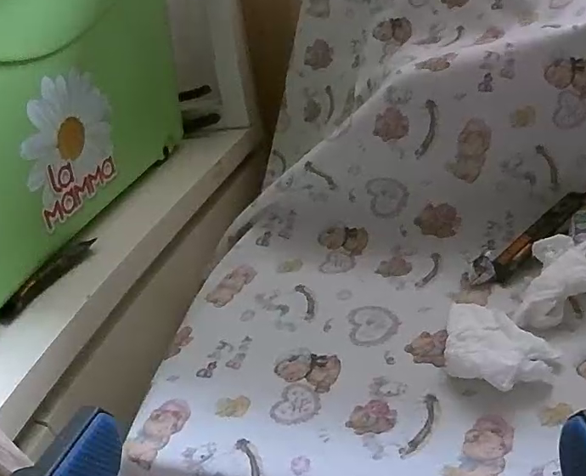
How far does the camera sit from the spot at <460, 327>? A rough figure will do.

28 centimeters

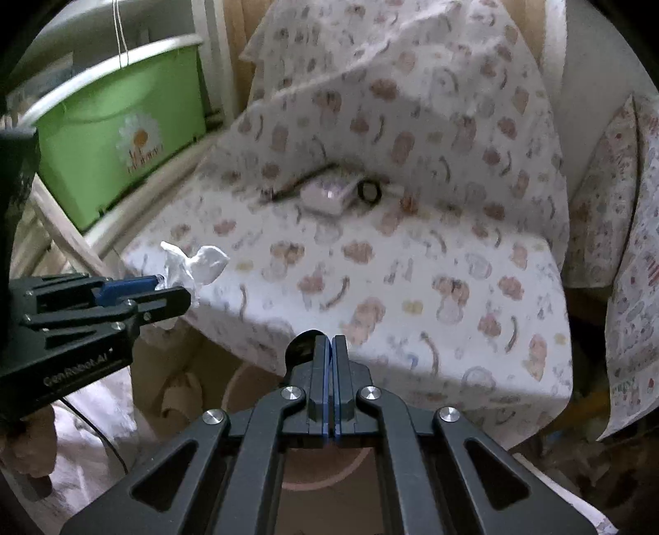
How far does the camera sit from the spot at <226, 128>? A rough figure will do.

52 centimeters

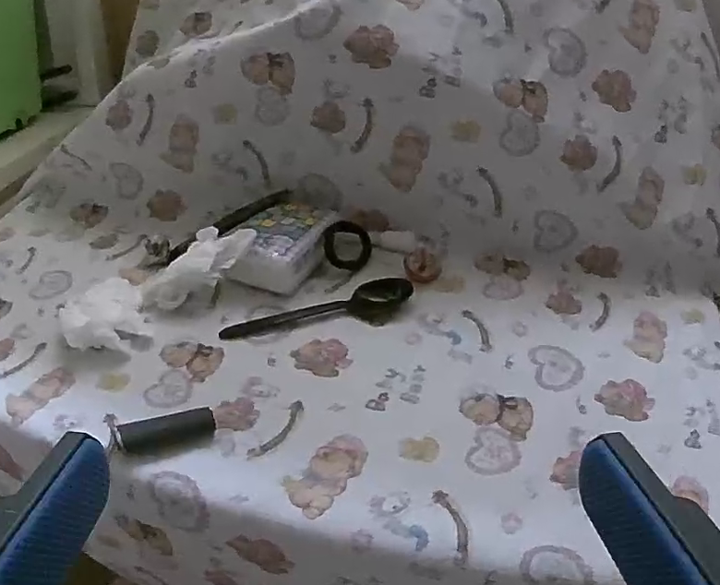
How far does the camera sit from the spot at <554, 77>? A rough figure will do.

34 centimeters

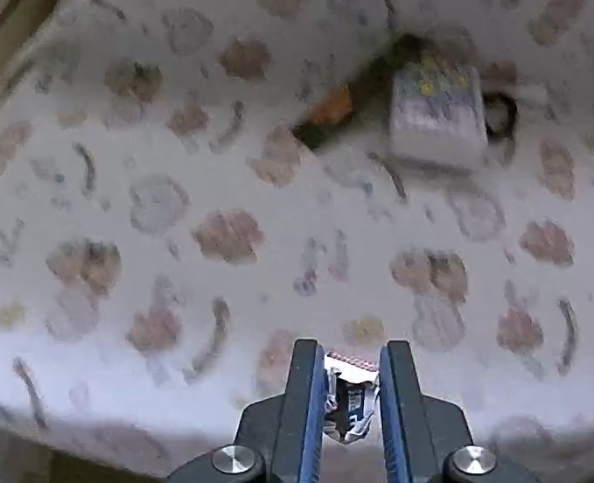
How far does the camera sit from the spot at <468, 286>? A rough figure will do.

25 centimeters

